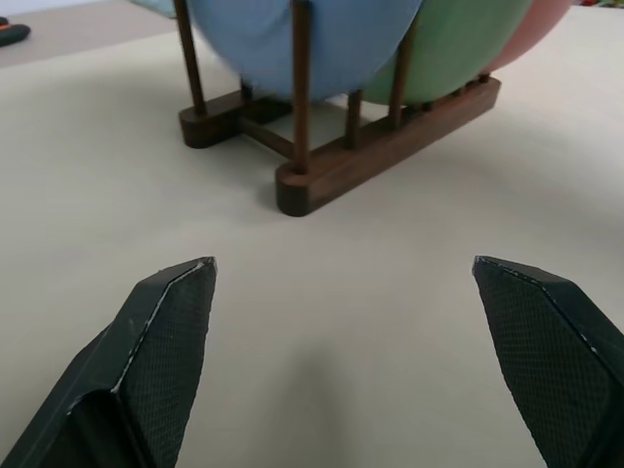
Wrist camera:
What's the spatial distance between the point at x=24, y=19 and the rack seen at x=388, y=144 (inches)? About 21.2 in apart.
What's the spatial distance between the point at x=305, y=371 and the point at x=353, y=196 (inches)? About 4.5 in apart.
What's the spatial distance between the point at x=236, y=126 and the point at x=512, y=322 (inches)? About 9.1 in apart.
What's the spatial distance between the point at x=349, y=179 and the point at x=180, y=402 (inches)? About 6.7 in apart.
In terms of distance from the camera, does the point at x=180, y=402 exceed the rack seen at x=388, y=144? no
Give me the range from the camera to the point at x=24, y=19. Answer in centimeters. Roughly 50.2 cm from the viewpoint.
